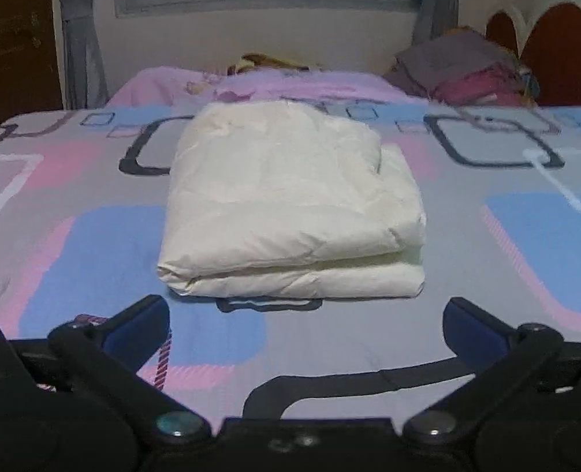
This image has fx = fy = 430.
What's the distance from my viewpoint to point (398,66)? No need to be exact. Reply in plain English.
The camera sees point (398,66) at a depth of 198 centimetres.
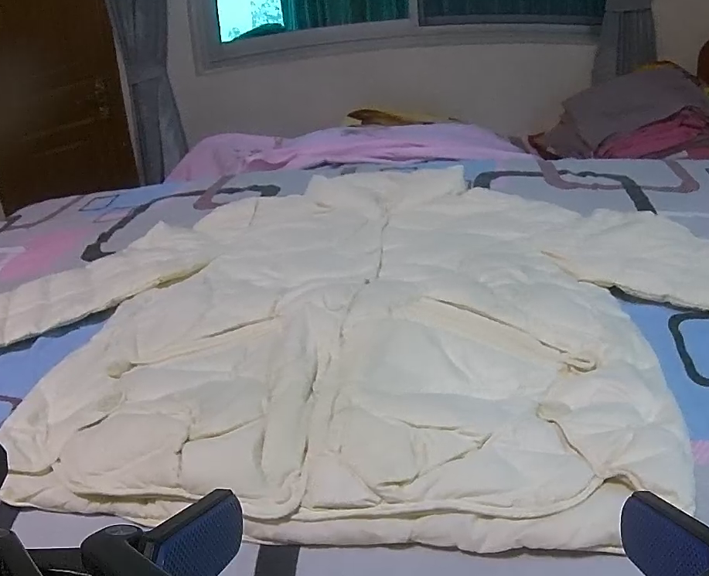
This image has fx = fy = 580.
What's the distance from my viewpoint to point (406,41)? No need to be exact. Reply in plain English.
The camera sees point (406,41) at a depth of 209 centimetres.
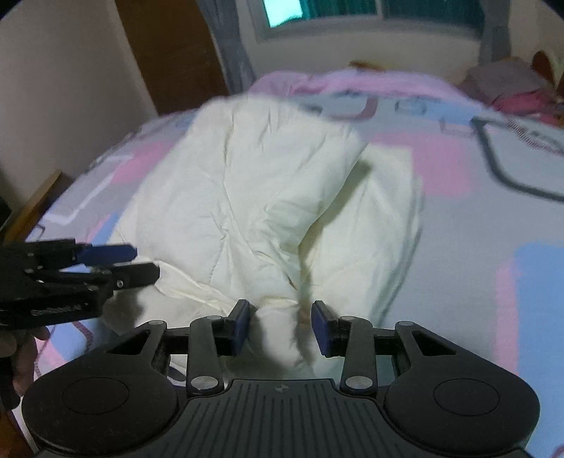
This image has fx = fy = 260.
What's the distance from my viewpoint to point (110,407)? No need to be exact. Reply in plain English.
The camera sees point (110,407) at a depth of 4 centimetres.
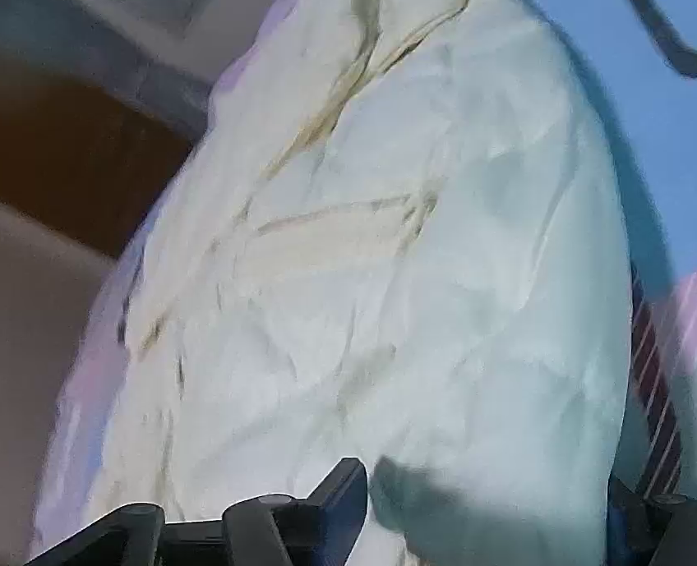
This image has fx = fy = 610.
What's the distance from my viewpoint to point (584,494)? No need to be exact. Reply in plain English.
The camera sees point (584,494) at a depth of 11 centimetres.
